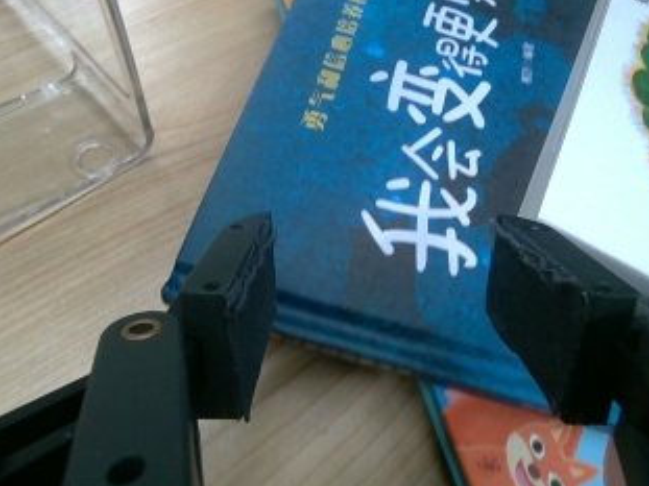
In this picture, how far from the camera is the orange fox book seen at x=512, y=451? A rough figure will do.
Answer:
4 inches.
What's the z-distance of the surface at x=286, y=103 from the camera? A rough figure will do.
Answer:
6 inches.
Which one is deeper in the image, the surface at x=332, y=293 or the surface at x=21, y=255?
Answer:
The surface at x=21, y=255.
